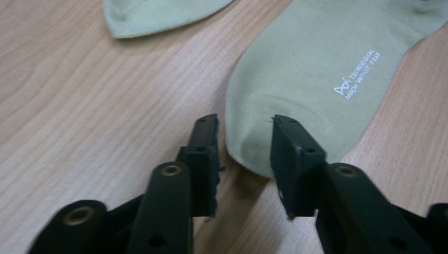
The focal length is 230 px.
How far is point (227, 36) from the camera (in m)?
0.143
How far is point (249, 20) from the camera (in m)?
0.148
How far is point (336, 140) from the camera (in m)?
0.117
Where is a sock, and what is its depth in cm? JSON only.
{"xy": [318, 65], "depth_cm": 13.7}
